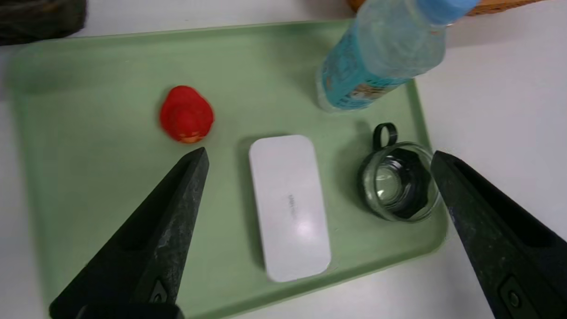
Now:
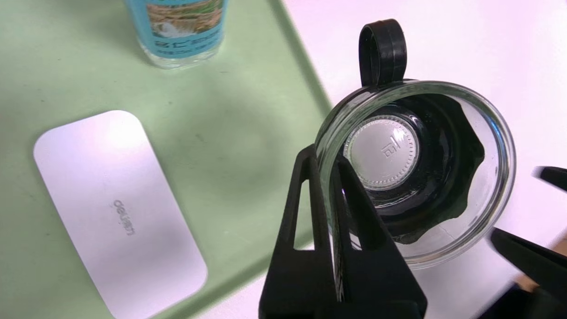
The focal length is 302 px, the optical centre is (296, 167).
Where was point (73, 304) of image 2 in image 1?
[234, 257]
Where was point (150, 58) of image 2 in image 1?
[320, 103]
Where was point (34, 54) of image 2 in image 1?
[254, 87]
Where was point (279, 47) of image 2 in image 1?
[403, 113]
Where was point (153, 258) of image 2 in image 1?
[302, 239]
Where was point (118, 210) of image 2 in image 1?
[290, 201]
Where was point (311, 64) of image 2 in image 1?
[425, 130]
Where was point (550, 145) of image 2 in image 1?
out of view
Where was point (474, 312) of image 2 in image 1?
out of view
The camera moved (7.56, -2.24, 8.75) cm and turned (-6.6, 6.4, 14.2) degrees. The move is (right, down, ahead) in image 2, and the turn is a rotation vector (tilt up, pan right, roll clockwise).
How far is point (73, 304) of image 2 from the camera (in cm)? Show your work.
Match in image 1: (234, 257)
Lens distortion: small
Corrected for the turn = (234, 257) rotated by (6.6, -6.4, -14.2) degrees = (221, 239)
Parallax in x = 221 − 73 = 148 px
Pixels from centre = 221 − 296 = -75 px
Depth = (focal length × move right − pixels from centre × move ahead) / parallax = (302 × 7.56 − (-75) × 8.75) / 148 = (2283.12 − (-656.25)) / 148 = 2939.37 / 148 = 19.9 cm
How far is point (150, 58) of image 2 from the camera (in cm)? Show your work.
Match in image 1: (320, 103)
Lens distortion: small
Corrected for the turn = (320, 103) rotated by (6.6, -6.4, -14.2) degrees = (265, 66)
Parallax in x = 265 − 150 = 115 px
Pixels from centre = 265 − 296 = -31 px
Depth = (focal length × move right − pixels from centre × move ahead) / parallax = (302 × 7.56 − (-31) × 8.75) / 115 = (2283.12 − (-271.25)) / 115 = 2554.37 / 115 = 22.2 cm
